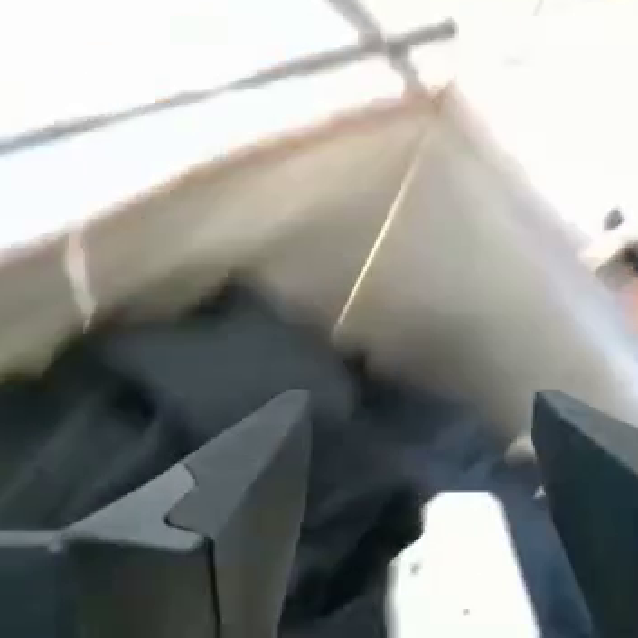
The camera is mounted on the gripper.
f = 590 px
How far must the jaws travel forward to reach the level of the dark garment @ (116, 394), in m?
0.075 meters.

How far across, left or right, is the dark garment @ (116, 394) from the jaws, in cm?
Left 9.6 centimeters.

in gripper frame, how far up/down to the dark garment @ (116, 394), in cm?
Down 3.4 centimeters.

